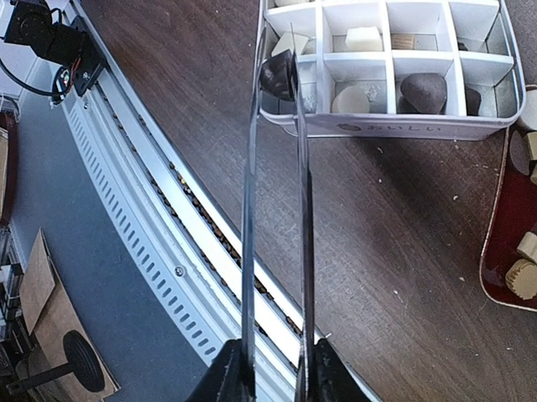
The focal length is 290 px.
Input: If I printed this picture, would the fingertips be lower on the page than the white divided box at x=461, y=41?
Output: Yes.
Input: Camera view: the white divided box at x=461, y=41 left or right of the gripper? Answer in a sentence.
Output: To bring the tool in line with the white divided box at x=461, y=41, nudge it right.
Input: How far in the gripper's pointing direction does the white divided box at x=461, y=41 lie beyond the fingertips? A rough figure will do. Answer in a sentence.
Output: Along where the gripper points, the separation between its tips and the white divided box at x=461, y=41 is 0.15 metres.
